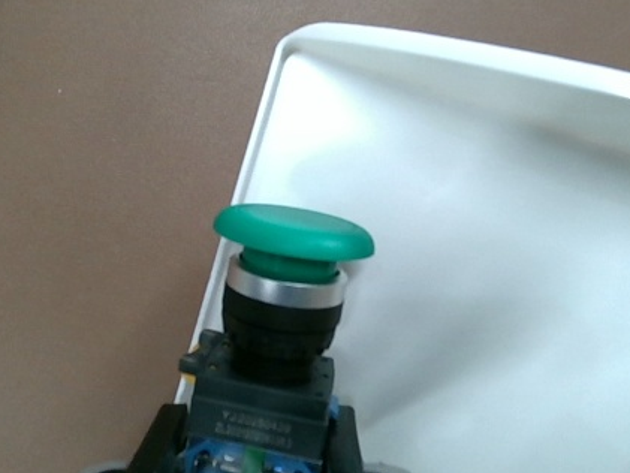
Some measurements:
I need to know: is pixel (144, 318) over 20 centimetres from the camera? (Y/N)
Y
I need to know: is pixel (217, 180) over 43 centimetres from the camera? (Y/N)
N
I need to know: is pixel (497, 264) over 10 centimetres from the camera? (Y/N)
Y
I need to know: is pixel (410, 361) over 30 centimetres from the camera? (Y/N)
N
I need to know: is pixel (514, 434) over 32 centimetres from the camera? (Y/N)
N
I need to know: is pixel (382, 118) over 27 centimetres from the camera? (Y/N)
N
